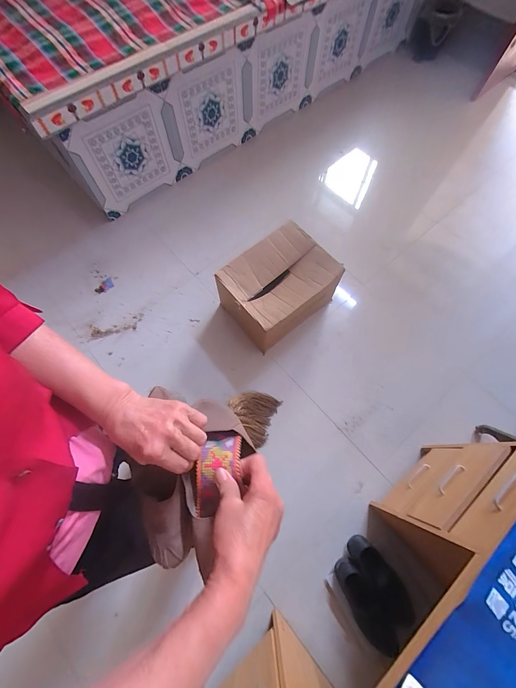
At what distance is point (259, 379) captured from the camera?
48.69 inches

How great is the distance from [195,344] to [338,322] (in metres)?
0.67

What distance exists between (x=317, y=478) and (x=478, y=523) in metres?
0.58

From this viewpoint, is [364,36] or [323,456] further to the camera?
[364,36]

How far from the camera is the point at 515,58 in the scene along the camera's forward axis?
1.46 metres

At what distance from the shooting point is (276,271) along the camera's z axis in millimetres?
1208

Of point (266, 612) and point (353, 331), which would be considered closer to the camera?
point (266, 612)

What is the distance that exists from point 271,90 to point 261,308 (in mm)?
1202

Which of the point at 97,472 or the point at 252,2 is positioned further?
the point at 252,2

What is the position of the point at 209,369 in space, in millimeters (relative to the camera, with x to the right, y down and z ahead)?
(-210, 109, 1256)

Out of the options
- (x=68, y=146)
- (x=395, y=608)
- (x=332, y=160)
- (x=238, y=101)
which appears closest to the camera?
(x=395, y=608)

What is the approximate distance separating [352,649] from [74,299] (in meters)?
1.70

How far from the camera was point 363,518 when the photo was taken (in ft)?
3.48

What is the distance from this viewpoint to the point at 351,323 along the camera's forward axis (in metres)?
1.38

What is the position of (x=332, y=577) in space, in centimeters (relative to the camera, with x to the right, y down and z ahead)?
(25.4, 80.0, 99.9)

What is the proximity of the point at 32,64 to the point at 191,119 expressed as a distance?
590 mm

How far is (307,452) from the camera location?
3.839 ft

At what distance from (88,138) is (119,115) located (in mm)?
149

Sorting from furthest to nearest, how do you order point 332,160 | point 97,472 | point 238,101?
point 332,160
point 238,101
point 97,472

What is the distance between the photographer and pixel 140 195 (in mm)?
1513

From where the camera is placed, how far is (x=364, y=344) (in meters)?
1.34

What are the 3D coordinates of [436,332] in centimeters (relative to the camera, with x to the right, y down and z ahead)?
(84.8, -5.5, 138.6)

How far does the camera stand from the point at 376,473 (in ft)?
3.65
